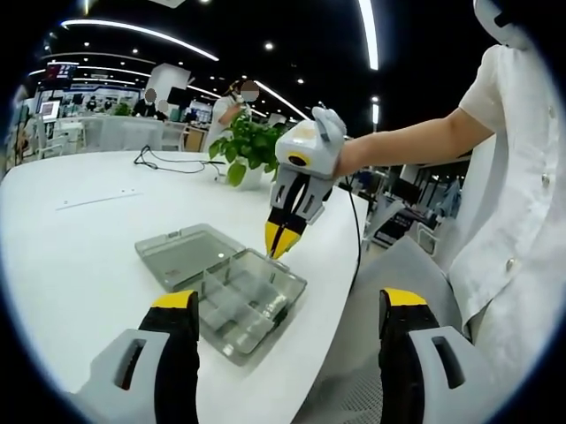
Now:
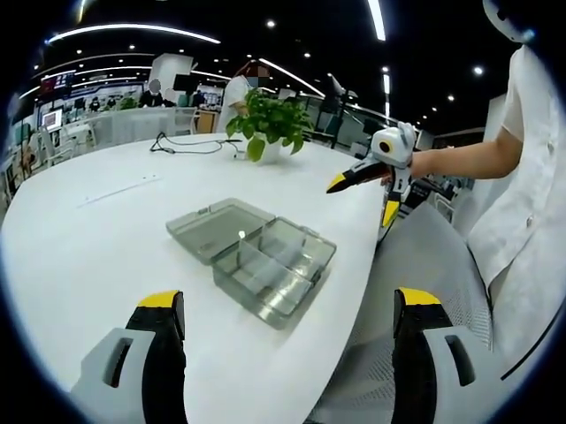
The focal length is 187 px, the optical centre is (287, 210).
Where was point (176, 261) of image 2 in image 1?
[141, 283]
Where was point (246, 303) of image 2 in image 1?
[207, 337]
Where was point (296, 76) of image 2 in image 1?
[288, 101]
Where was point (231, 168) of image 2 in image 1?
[210, 191]
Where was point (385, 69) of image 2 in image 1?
[375, 99]
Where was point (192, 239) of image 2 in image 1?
[159, 264]
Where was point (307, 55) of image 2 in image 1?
[300, 81]
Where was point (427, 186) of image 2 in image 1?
[410, 216]
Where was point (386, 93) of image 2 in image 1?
[374, 123]
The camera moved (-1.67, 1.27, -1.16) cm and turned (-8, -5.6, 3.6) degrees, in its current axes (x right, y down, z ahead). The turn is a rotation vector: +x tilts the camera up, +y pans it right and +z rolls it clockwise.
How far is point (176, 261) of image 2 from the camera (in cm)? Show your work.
In image 1: (141, 283)
Lens distortion: too large to triangulate
Estimated depth ≈ 23.5 cm
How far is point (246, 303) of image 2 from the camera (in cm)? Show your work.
In image 1: (207, 337)
Lens distortion: too large to triangulate
Estimated depth ≈ 21.0 cm
